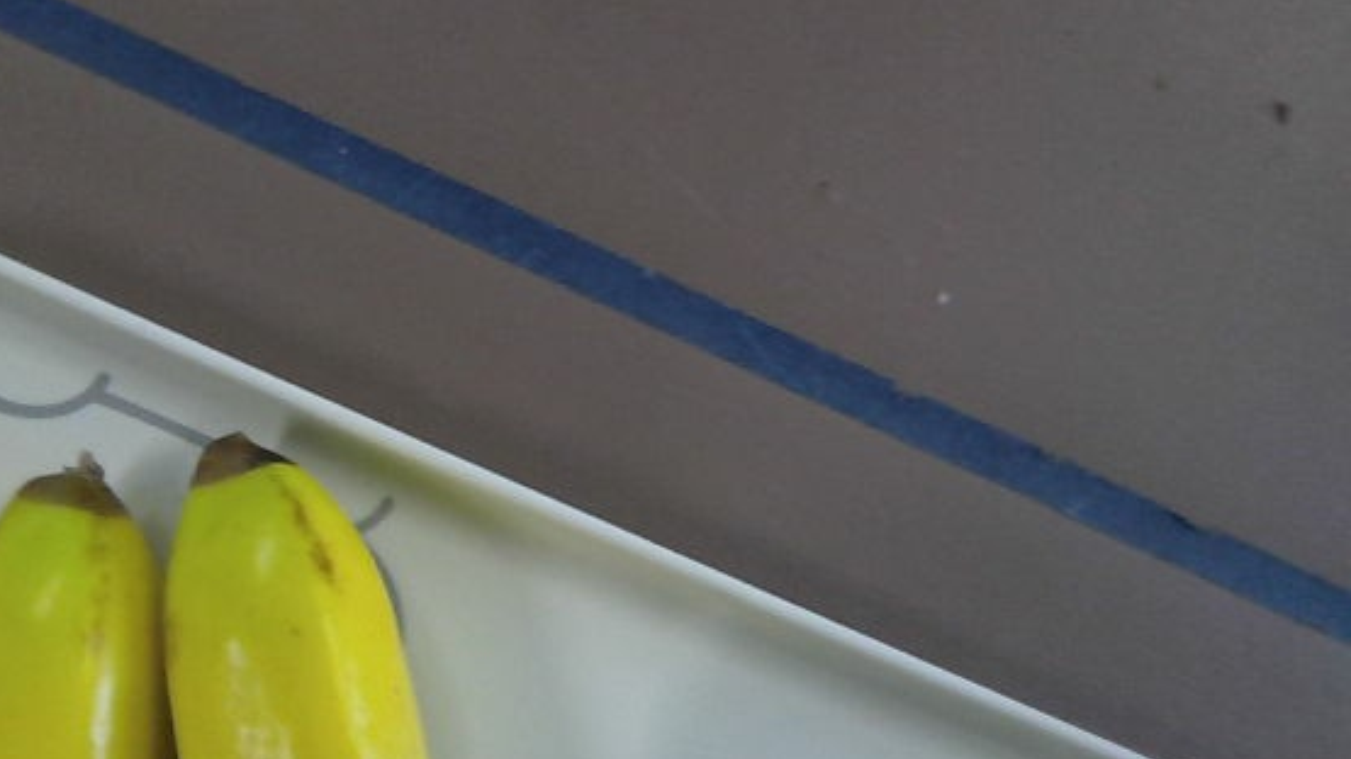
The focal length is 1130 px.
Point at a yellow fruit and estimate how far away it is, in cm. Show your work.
Location: (288, 677)
Edge pixels: (176, 731), (409, 689)
Apparent span = √((409 − 176)² + (731 − 689)²) = 237 px
Physical span ≈ 3.4 cm
Distance = focal length × physical span ÷ apparent span = 1130 × 3.4 ÷ 237 = 16.2 cm
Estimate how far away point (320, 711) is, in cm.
16.2
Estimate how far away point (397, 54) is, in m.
0.21
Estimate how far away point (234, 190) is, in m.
0.21
